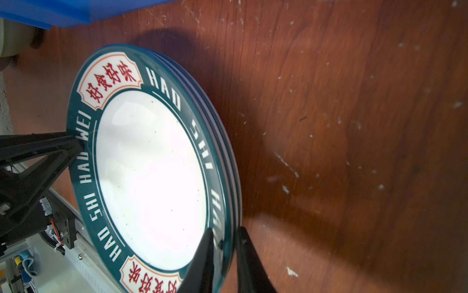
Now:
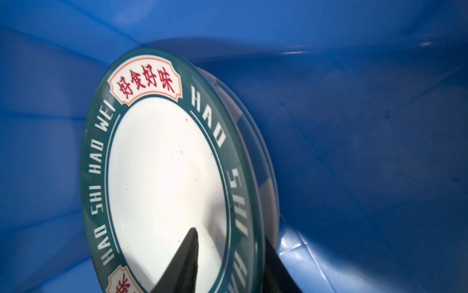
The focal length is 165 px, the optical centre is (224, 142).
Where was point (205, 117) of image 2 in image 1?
moved
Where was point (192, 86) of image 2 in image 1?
moved
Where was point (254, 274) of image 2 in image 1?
moved
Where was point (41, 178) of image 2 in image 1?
out of view
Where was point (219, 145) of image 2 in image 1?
moved
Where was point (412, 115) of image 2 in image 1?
out of view
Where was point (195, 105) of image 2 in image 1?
moved
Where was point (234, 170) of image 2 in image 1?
moved
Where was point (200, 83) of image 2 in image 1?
moved
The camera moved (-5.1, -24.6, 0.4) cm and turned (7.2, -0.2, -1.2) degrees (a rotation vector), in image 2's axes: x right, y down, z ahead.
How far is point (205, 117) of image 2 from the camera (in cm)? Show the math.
Match in image 1: it moved, so can't triangulate
Estimated depth ≈ 8.4 cm
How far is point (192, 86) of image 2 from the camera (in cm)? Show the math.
Match in image 1: it moved, so can't triangulate
Estimated depth ≈ 8.3 cm
